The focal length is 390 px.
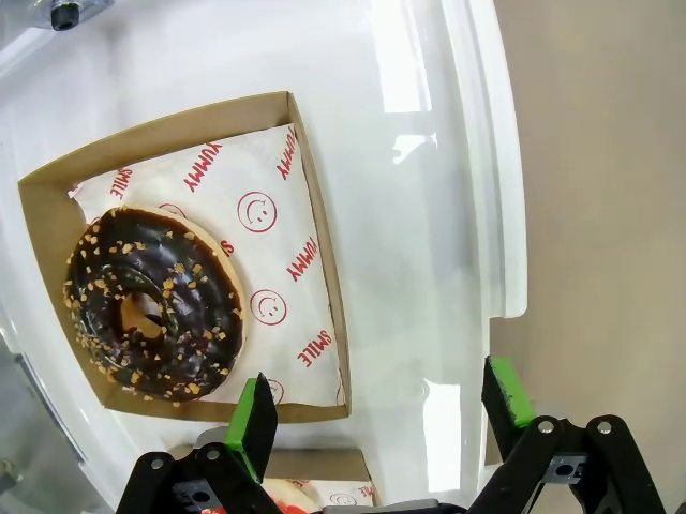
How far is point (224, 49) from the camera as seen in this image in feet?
0.45

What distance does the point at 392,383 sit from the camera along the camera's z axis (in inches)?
7.32

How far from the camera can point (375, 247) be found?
163 mm

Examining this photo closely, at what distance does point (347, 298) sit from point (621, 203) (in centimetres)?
14.0

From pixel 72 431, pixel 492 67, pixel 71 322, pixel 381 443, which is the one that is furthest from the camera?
pixel 72 431

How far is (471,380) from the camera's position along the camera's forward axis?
0.577 ft

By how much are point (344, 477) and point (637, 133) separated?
22.6cm

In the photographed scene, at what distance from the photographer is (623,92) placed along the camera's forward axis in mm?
133

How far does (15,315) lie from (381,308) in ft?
0.78

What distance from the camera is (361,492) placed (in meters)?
0.19

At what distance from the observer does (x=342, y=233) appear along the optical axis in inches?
6.38

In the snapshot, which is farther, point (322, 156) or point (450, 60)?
point (322, 156)

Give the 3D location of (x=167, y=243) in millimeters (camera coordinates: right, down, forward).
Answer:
(-69, -8, 143)

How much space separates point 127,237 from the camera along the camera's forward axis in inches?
5.55

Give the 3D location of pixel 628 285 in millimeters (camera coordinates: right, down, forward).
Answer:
(149, 12, 163)

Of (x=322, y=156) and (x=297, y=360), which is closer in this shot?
(x=322, y=156)

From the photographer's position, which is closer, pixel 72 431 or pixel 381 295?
pixel 381 295

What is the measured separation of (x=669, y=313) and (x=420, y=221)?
165mm

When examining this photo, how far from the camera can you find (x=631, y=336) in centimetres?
17.3

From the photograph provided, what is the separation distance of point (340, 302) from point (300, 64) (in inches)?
4.00

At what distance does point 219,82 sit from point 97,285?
0.332 ft

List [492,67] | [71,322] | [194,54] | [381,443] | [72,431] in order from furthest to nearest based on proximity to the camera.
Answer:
[72,431], [381,443], [71,322], [194,54], [492,67]

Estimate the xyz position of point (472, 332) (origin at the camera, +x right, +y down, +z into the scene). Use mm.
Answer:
(58, 31, 166)
